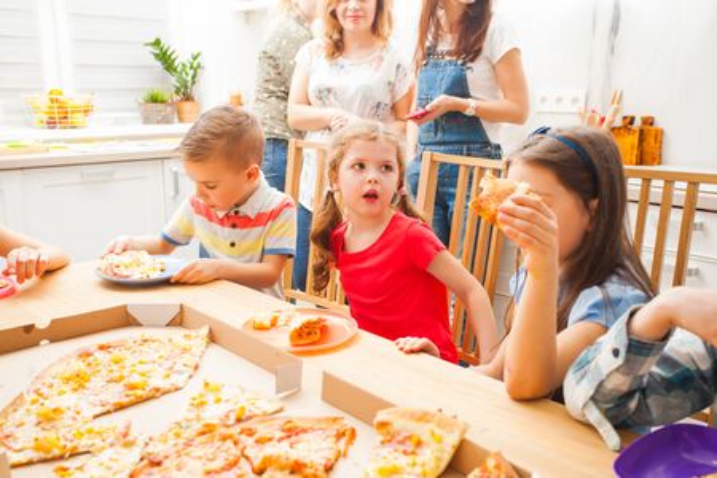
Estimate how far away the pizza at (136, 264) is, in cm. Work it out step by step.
Endpoints: (99, 264), (165, 265)
Actual size ≈ 14.6 cm
Size in the image = √((165 - 99)² + (265 - 264)²) = 66 px
Focal length ≈ 630 px
Distance = focal length · actual size / size in the image = 630 · 14.6 / 66 = 139.4 cm
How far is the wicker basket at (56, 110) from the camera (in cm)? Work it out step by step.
Endpoints: (27, 104), (93, 105)
Actual size ≈ 36.5 cm
Size in the image = √((93 - 27)² + (105 - 104)²) = 66 px
Distance = focal length · actual size / size in the image = 630 · 36.5 / 66 = 348.4 cm
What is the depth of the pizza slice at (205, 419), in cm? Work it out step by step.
Endpoints: (144, 456), (279, 399)
Actual size ≈ 20.8 cm
Size in the image = √((279 - 144)² + (456 - 399)²) = 147 px
Distance = focal length · actual size / size in the image = 630 · 20.8 / 147 = 89.1 cm
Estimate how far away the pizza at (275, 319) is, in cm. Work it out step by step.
Endpoints: (248, 325), (296, 314)
Actual size ≈ 8.9 cm
Size in the image = √((296 - 248)² + (325 - 314)²) = 49 px
Distance = focal length · actual size / size in the image = 630 · 8.9 / 49 = 114.4 cm
